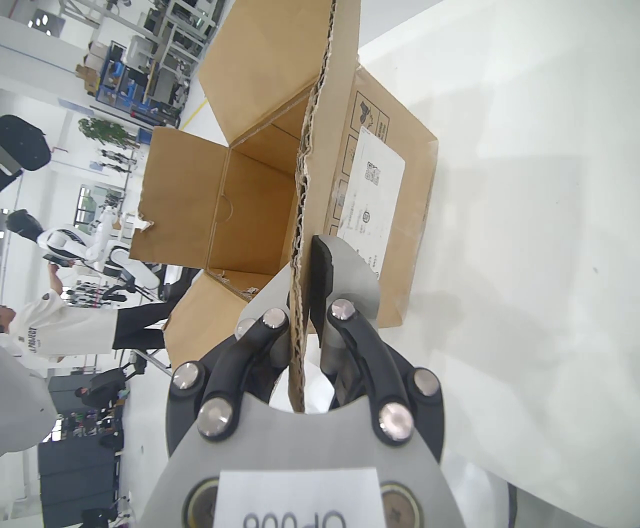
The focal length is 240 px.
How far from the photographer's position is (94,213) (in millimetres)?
5783

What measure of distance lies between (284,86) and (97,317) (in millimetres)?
2280

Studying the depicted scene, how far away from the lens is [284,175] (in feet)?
1.617

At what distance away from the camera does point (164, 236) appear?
1.274ft

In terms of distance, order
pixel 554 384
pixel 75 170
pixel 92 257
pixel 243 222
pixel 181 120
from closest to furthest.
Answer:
pixel 554 384 → pixel 243 222 → pixel 92 257 → pixel 181 120 → pixel 75 170

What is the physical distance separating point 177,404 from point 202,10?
5.887m

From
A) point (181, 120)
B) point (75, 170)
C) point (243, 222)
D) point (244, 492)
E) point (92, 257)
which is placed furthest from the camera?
point (75, 170)

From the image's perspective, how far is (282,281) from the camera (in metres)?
0.107

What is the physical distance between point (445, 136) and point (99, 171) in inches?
316.29

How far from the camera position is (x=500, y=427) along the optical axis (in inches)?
8.51

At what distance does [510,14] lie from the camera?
24.8 cm

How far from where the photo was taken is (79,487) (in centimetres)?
375.2

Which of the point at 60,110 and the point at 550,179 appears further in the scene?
the point at 60,110

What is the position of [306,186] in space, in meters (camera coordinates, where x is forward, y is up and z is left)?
(0.108, 0.031, 0.002)

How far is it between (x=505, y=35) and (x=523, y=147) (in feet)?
0.501

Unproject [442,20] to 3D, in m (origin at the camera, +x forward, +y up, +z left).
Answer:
(0.314, 0.341, -0.192)

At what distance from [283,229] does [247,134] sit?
0.204 m

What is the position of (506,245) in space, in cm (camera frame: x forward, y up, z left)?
(23.5, 1.0, -20.2)

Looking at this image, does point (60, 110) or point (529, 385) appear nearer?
point (529, 385)

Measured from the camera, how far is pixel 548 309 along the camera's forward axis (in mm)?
204

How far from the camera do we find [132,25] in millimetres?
3991

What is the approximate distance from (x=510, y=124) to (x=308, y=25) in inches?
9.21

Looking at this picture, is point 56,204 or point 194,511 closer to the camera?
point 194,511
